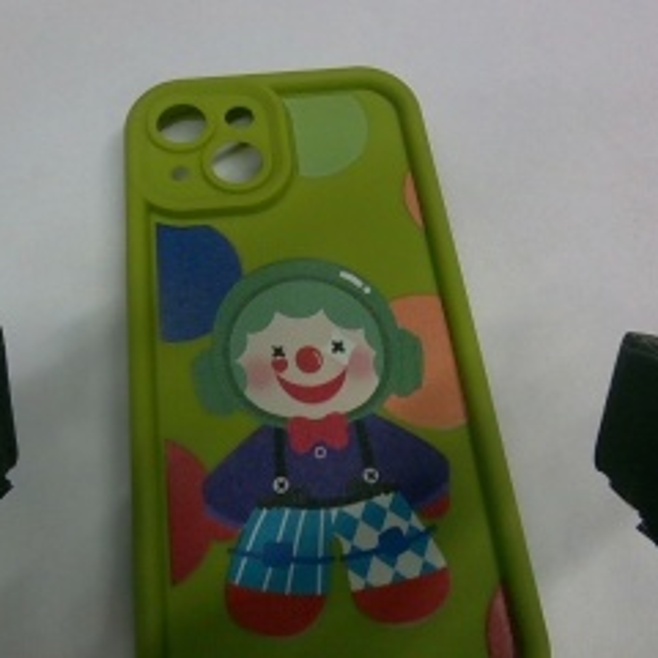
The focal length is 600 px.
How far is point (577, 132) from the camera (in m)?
0.16
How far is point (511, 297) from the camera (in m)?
0.14
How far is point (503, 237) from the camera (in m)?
0.15
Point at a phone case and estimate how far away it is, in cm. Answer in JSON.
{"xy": [327, 535], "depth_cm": 11.6}
